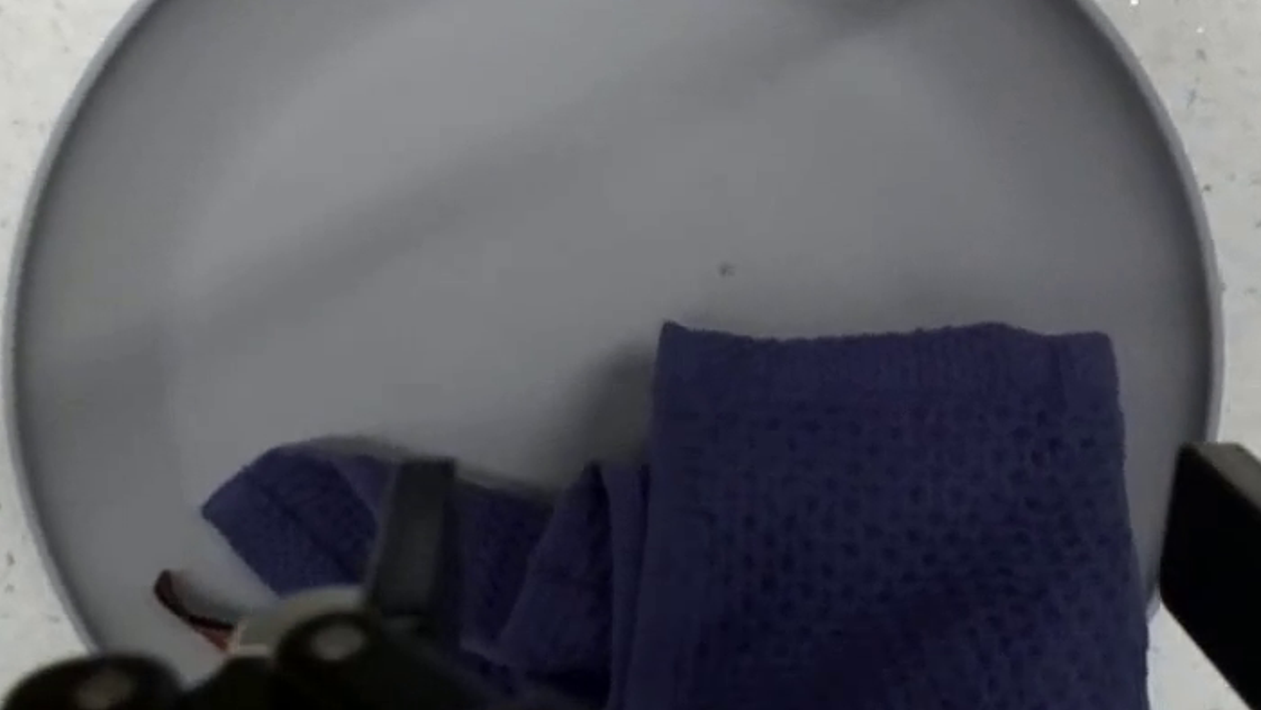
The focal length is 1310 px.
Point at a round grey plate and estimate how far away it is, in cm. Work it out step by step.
Position in the image: (606, 69)
Endpoints: (17, 271), (1174, 143)
Size in the image = sqrt((1174 - 17)**2 + (271 - 143)**2) = 1164 px
Physical size ~ 24.3 cm
Distance from the camera = focal length * physical size / size in the image = 1310 * 24.3 / 1164 = 27.3 cm
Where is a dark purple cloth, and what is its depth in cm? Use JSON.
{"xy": [831, 600], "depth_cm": 24.8}
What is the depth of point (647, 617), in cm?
24.4
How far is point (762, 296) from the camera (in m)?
0.293
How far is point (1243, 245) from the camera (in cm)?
29.2
